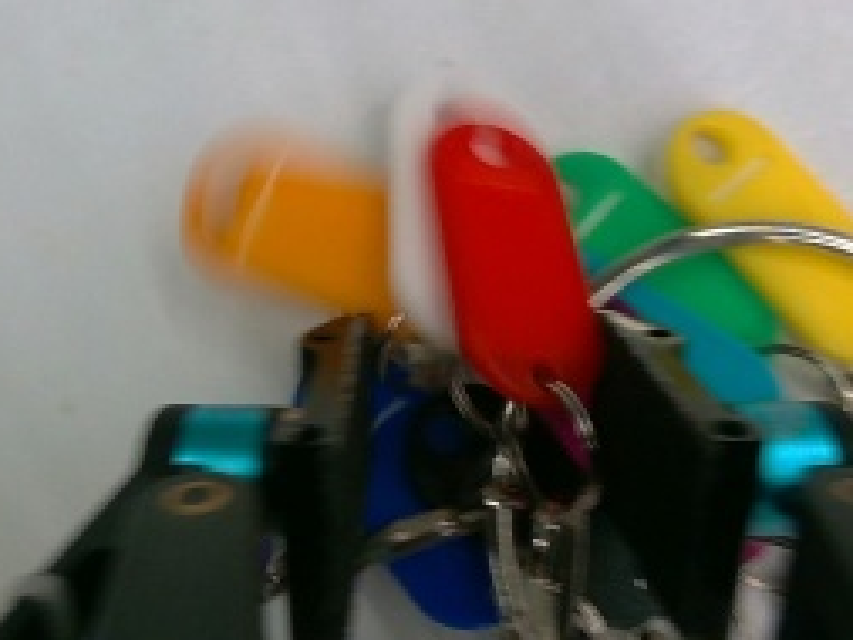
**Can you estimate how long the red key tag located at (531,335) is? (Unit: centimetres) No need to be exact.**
Approximately 4 cm

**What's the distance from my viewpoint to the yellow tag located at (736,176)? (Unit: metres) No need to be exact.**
Approximately 0.11 m

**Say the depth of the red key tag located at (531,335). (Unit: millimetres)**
Approximately 88 mm

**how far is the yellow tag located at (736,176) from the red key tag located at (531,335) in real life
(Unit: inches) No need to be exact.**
Approximately 2 in

